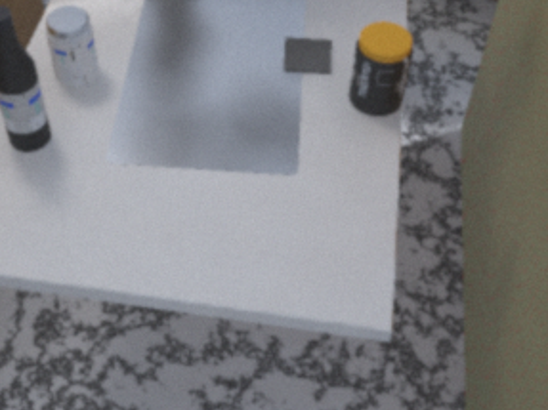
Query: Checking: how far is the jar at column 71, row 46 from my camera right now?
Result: 4.0 feet
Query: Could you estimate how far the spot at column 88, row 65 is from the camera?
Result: 4.2 feet
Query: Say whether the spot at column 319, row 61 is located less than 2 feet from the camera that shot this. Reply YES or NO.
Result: NO
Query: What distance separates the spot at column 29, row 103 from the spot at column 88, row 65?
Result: 0.5 feet
